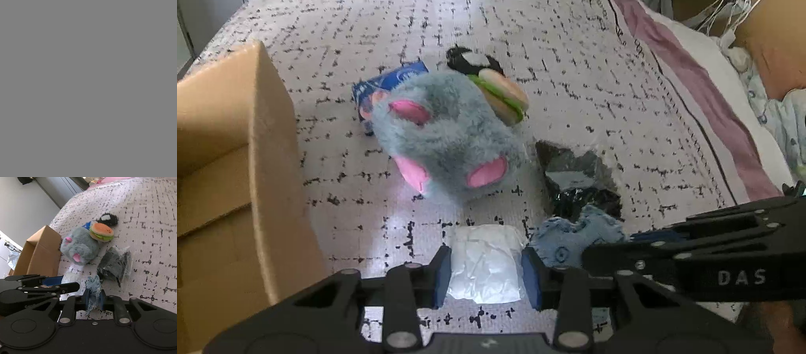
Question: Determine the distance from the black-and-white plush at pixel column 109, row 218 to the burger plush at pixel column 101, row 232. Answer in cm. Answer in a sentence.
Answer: It comes to 7.5 centimeters.

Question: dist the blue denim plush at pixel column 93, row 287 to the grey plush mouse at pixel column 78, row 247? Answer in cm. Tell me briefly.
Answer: 9.4 centimeters

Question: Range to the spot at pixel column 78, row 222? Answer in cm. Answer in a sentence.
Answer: It's roughly 38.7 centimeters from the lens.

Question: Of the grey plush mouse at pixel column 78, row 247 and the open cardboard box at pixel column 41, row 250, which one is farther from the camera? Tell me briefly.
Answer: the open cardboard box

